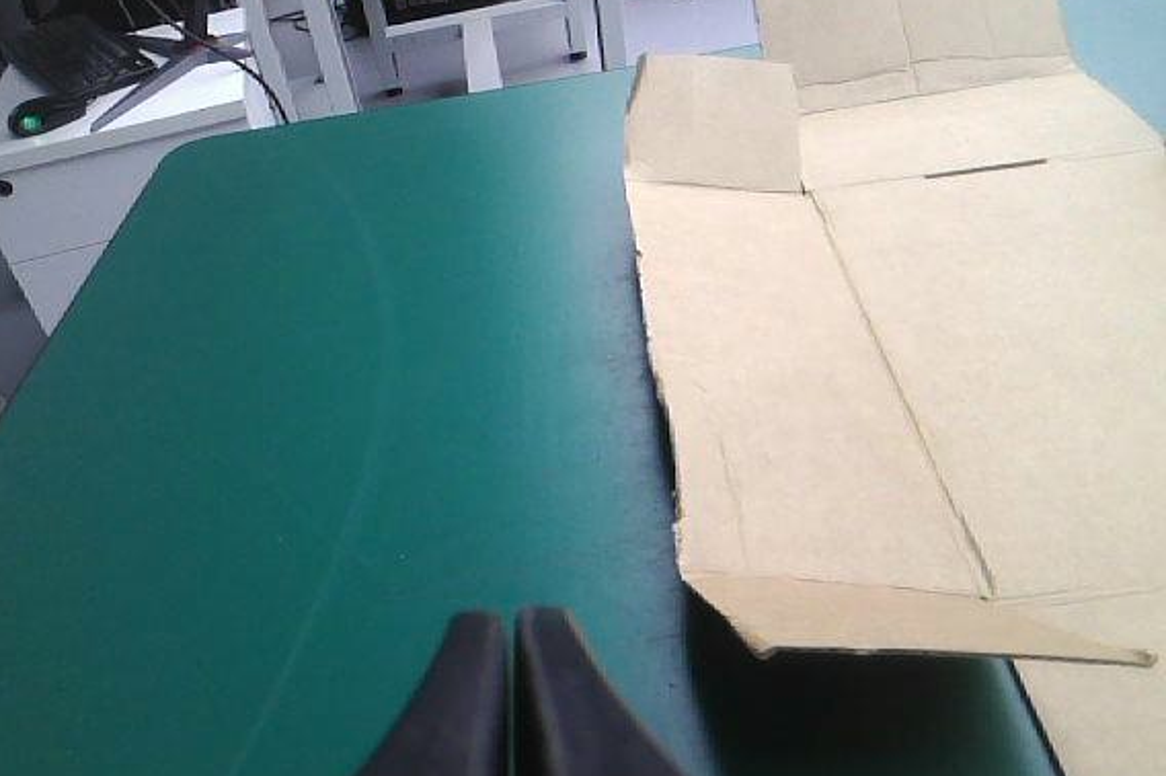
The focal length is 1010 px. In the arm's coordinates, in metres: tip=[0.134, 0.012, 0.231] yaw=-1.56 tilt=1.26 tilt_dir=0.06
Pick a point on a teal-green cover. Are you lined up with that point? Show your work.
Teal-green cover: at (265, 430)
Spot straight below the gripper: below the picture
Gap right in the picture ≈ -0.133 m
Gap up in the picture ≈ 0.284 m
Picture right, in the arm's axes = (cos(yaw), sin(yaw)) = (cos(-1.56), sin(-1.56)) = (0.011, -1.000)
Picture up, in the arm's axes = (-sin(yaw), cos(yaw)) = (1.000, 0.011)
Move = gap right × picture right + gap up × picture up = -0.133 × (0.011, -1.000) + 0.284 × (1.000, 0.011) = (0.283, 0.136) m
Goal = tip + move = (0.134, 0.012) + (0.283, 0.136) = (0.417, 0.148) m
Length of the move = √(0.283² + 0.136²) = 0.314 m
Lined up (within 0.02 m)? 0.314 ≥ 0.02, so no
